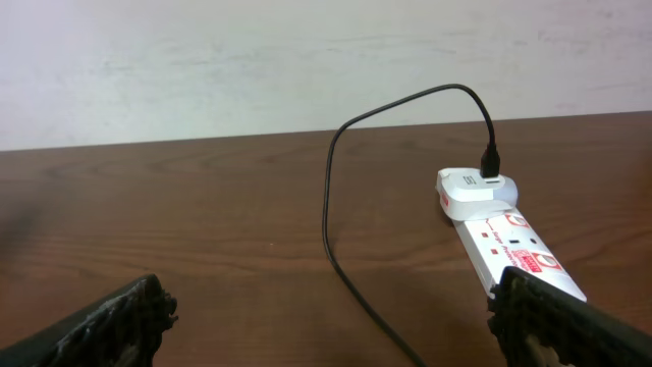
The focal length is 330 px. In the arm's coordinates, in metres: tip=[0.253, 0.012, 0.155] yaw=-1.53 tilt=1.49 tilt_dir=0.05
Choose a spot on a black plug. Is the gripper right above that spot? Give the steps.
Black plug: at (490, 162)
Going straight down, the gripper lands: below the picture
Gap right in the picture: about 0.155 m
Gap up in the picture: about 0.229 m
Picture right, in the arm's axes = (cos(yaw), sin(yaw)) = (cos(-1.53), sin(-1.53)) = (0.041, -0.999)
Picture up, in the arm's axes = (-sin(yaw), cos(yaw)) = (0.999, 0.041)
Move = gap right * picture right + gap up * picture up = 0.155 * (0.041, -0.999) + 0.229 * (0.999, 0.041) = (0.235, -0.145) m
Goal = tip + move = (0.253, 0.012) + (0.235, -0.145) = (0.488, -0.133) m
Distance to move = sqrt(0.235^2 + (-0.145)^2) = 0.276 m
Lined up (within 0.02 m)? 0.276 >= 0.02, so no
